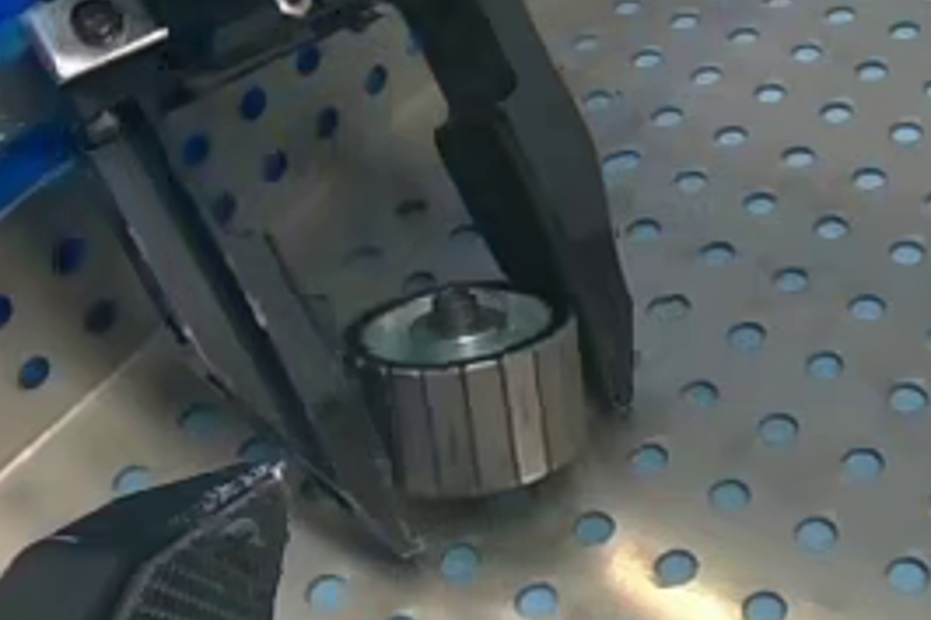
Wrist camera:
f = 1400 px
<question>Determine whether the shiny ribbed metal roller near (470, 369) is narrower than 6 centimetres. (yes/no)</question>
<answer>Yes.</answer>
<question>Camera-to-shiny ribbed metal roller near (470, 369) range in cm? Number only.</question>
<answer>21.7</answer>
